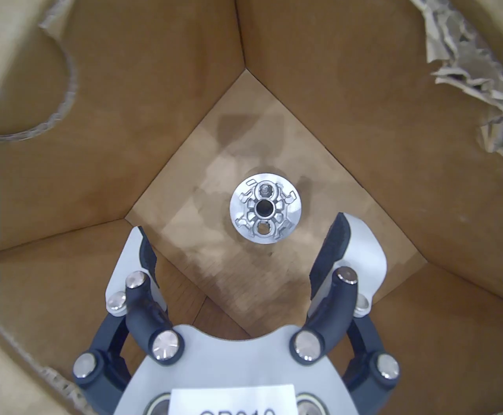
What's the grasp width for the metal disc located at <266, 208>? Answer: Around 5.8 centimeters, I'd say.
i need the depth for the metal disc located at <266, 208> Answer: Its depth is about 15.7 centimeters.
